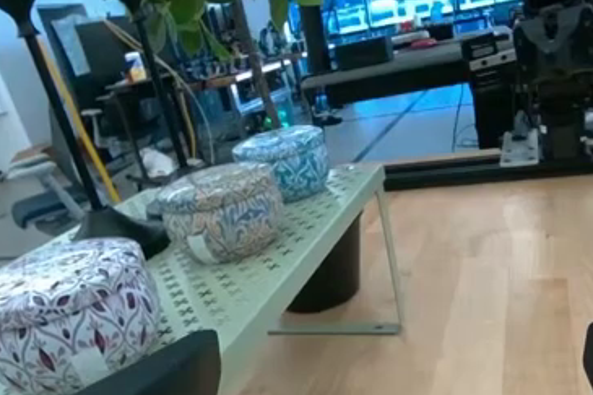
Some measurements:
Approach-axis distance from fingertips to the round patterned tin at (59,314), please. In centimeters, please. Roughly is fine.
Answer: The round patterned tin at (59,314) is 5 cm ahead.
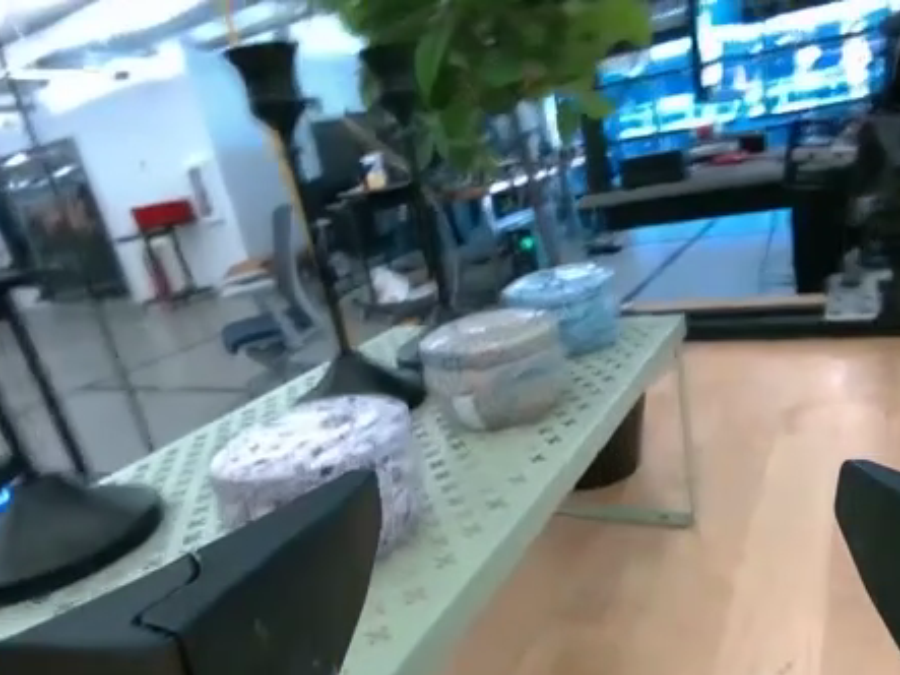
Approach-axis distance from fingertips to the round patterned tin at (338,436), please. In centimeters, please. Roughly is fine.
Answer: The round patterned tin at (338,436) is 8 cm ahead.
